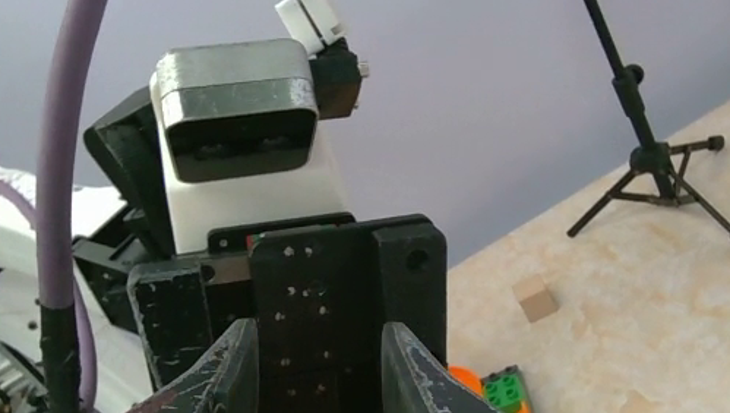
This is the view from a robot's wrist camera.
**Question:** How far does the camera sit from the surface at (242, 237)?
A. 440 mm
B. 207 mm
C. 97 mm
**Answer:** B.

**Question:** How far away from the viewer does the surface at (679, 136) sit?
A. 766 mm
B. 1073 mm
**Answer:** A.

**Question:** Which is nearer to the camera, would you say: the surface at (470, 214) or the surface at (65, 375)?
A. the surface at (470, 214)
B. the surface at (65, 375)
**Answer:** B.

